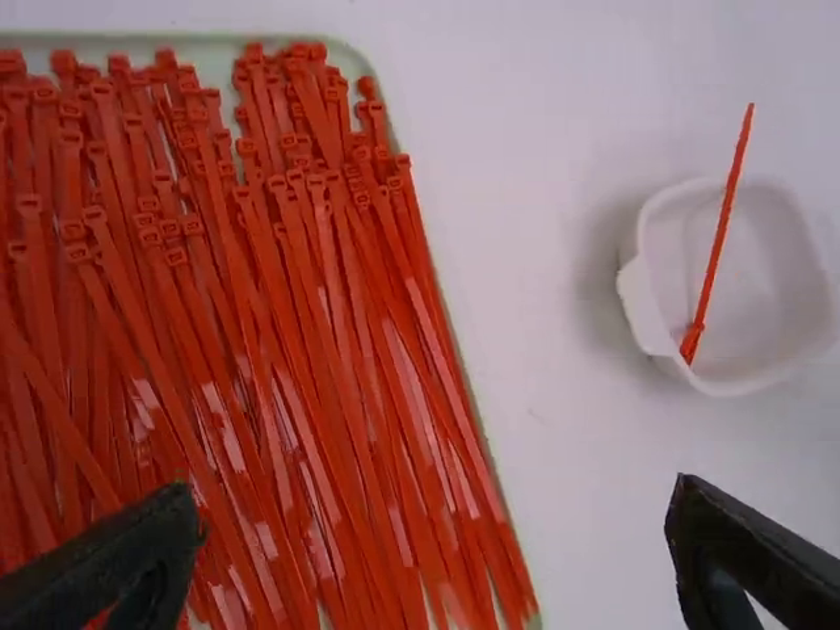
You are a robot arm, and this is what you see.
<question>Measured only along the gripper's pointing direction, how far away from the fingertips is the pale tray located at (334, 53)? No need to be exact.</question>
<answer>about 269 mm</answer>
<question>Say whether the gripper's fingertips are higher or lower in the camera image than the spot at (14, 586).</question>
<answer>higher</answer>
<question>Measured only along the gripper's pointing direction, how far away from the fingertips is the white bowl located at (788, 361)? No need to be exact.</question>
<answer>about 241 mm</answer>
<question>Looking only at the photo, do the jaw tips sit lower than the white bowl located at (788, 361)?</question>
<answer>yes</answer>
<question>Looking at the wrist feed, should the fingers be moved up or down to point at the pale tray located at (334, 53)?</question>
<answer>up</answer>
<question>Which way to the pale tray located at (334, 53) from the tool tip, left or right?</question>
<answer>left</answer>
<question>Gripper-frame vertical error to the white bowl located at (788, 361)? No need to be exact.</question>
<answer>down by 113 mm</answer>
